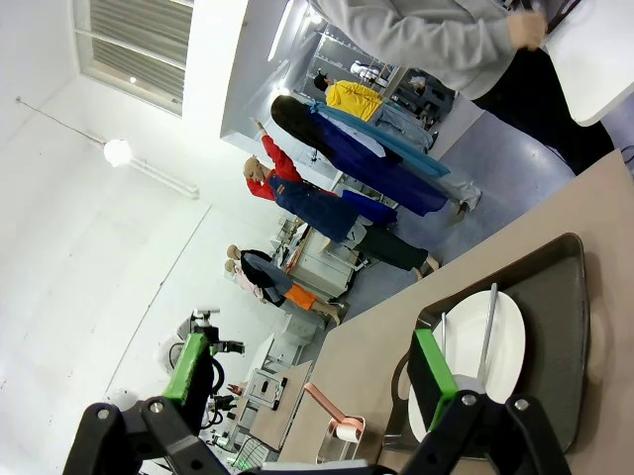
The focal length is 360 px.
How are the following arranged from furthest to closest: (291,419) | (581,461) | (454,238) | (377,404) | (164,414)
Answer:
1. (454,238)
2. (291,419)
3. (377,404)
4. (581,461)
5. (164,414)

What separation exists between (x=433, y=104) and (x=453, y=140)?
1227mm

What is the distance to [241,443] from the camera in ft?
11.217

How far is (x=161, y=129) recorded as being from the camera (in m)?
4.455

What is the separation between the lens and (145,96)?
415.9 centimetres

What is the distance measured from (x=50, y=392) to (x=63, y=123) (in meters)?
3.707

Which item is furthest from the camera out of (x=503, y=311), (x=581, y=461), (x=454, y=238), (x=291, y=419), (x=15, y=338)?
(x=15, y=338)

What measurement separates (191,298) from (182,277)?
1.061ft

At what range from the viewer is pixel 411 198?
2.426m

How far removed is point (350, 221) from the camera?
105.07 inches

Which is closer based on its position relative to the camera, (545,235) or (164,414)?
(164,414)

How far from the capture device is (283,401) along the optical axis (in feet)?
7.388

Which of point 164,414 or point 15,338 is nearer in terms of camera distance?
point 164,414

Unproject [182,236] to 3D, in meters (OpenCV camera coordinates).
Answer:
(-2.005, -0.117, 5.062)

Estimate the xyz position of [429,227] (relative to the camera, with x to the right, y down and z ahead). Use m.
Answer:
(0.958, -0.146, 3.014)

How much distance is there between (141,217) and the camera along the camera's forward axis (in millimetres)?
4811

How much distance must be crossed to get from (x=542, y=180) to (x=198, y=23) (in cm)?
337.4

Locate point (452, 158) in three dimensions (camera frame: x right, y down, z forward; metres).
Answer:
(1.270, -0.810, 3.203)

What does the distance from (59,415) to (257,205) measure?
161.31 inches

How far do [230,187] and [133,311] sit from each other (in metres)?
2.252

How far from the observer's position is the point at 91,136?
4600 millimetres

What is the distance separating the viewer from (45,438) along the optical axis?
9.942 feet

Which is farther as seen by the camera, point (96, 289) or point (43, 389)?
point (96, 289)
